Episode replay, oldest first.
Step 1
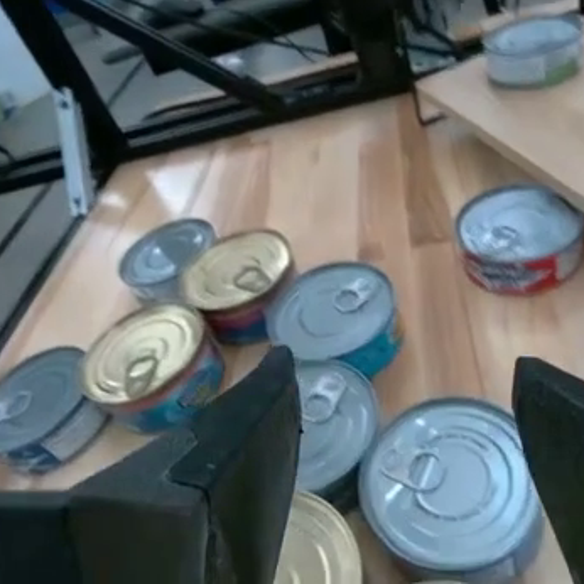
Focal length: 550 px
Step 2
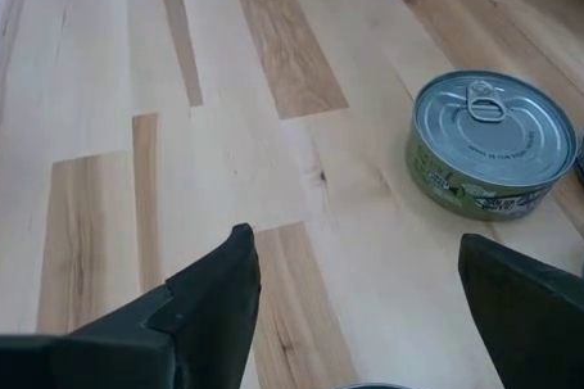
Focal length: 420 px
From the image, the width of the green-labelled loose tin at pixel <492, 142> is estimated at 8.0 cm.
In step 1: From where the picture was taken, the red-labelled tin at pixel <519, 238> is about 36.3 cm away.
